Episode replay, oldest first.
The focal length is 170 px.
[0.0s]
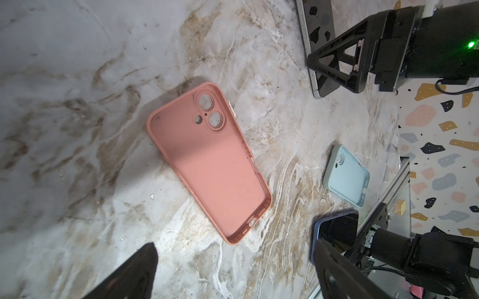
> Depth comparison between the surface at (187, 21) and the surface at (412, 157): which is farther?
the surface at (412, 157)
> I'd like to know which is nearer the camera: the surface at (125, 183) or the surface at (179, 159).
the surface at (125, 183)
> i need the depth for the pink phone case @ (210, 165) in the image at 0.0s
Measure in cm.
about 17.2 centimetres
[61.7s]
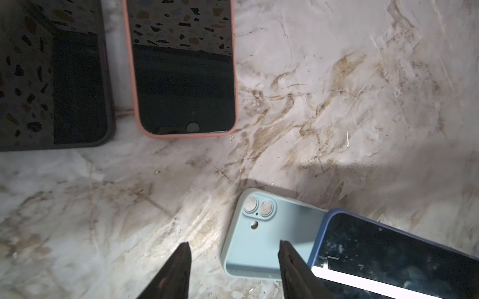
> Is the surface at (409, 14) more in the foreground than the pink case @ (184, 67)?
nope
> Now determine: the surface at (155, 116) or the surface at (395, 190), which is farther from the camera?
the surface at (395, 190)
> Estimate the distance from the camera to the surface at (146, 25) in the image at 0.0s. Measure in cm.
about 13.5 centimetres
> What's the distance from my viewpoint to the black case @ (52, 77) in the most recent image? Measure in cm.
about 9.7 centimetres
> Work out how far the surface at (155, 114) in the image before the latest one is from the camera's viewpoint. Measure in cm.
about 13.9 centimetres
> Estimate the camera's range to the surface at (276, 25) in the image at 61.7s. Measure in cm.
about 15.4 centimetres
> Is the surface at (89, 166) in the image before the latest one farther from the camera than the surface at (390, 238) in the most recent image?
nope
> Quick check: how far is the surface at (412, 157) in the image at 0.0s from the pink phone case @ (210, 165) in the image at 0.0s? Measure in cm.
about 65.7 centimetres
